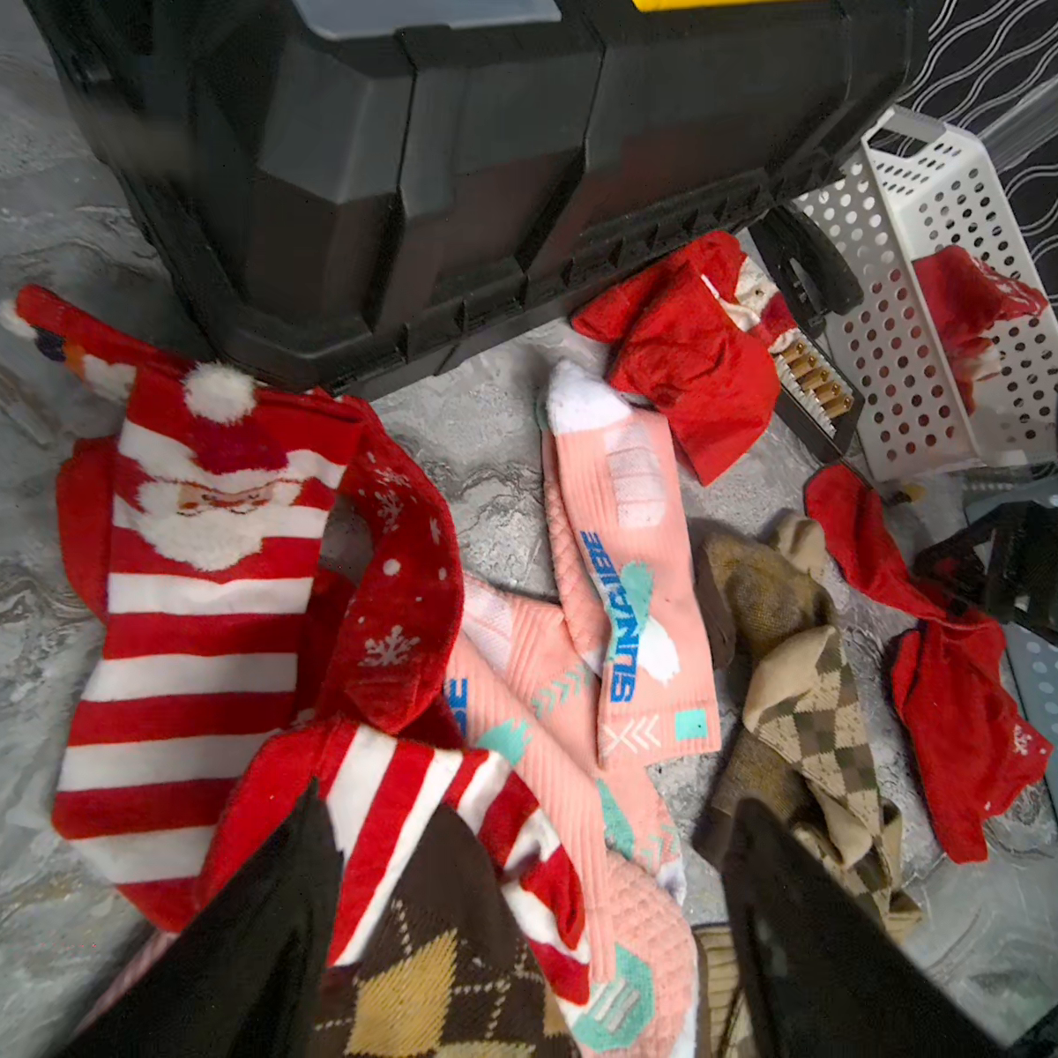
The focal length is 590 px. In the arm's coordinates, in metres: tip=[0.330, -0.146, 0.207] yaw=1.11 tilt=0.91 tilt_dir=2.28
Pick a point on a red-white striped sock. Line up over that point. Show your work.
Red-white striped sock: at (378, 805)
Spot straight below the gripper: (375, 782)
Error right in the picture ≈ 0.004 m
Error up in the picture ≈ -0.007 m
Picture right, in the arm's axes = (cos(yaw), sin(yaw)) = (cos(1.11), sin(1.11)) = (0.445, 0.896)
Picture up, in the arm's axes = (-sin(yaw), cos(yaw)) = (-0.896, 0.445)
Move = error right × picture right + error up × picture up = 0.004 × (0.445, 0.896) + (-0.007) × (-0.896, 0.445) = (0.008, 0.000) m
Goal = tip + move = (0.330, -0.146) + (0.008, 0.000) = (0.338, -0.146) m
Distance to move = √(0.008² + 0.000²) = 0.008 m
Lined up to begin with (within 0.02 m)? 0.008 < 0.02, so yes
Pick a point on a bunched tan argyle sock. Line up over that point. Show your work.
Bunched tan argyle sock: at (810, 714)
Spot straight below the gripper: (375, 782)
Error right in the picture ≈ 0.266 m
Error up in the picture ≈ 0.022 m
Picture right, in the arm's axes = (cos(yaw), sin(yaw)) = (cos(1.11), sin(1.11)) = (0.445, 0.896)
Picture up, in the arm's axes = (-sin(yaw), cos(yaw)) = (-0.896, 0.445)
Move = error right × picture right + error up × picture up = 0.266 × (0.445, 0.896) + 0.022 × (-0.896, 0.445) = (0.099, 0.248) m
Goal = tip + move = (0.330, -0.146) + (0.099, 0.248) = (0.429, 0.102) m
Distance to move = √(0.099² + 0.248²) = 0.267 m
Lined up to begin with (within 0.02 m)? 0.267 ≥ 0.02, so no
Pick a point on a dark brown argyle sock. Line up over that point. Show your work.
Dark brown argyle sock: at (443, 918)
Spot straight below the gripper: (375, 782)
Error right in the picture ≈ 0.033 m
Error up in the picture ≈ -0.043 m
Picture right, in the arm's axes = (cos(yaw), sin(yaw)) = (cos(1.11), sin(1.11)) = (0.445, 0.896)
Picture up, in the arm's axes = (-sin(yaw), cos(yaw)) = (-0.896, 0.445)
Move = error right × picture right + error up × picture up = 0.033 × (0.445, 0.896) + (-0.043) × (-0.896, 0.445) = (0.053, 0.010) m
Goal = tip + move = (0.330, -0.146) + (0.053, 0.010) = (0.383, -0.136) m
Distance to move = √(0.053² + 0.010²) = 0.054 m
Lined up to begin with (within 0.02 m)? 0.054 ≥ 0.02, so no
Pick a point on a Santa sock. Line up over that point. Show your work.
Santa sock: at (215, 569)
Spot straight below the gripper: (375, 782)
Error right in the picture ≈ -0.057 m
Error up in the picture ≈ 0.071 m
Picture right, in the arm's axes = (cos(yaw), sin(yaw)) = (cos(1.11), sin(1.11)) = (0.445, 0.896)
Picture up, in the arm's axes = (-sin(yaw), cos(yaw)) = (-0.896, 0.445)
Move = error right × picture right + error up × picture up = -0.057 × (0.445, 0.896) + 0.071 × (-0.896, 0.445) = (-0.089, -0.019) m
Goal = tip + move = (0.330, -0.146) + (-0.089, -0.019) = (0.241, -0.165) m
Distance to move = √((-0.089)² + (-0.019)²) = 0.091 m
Lined up to begin with (within 0.02 m)? 0.091 ≥ 0.02, so no
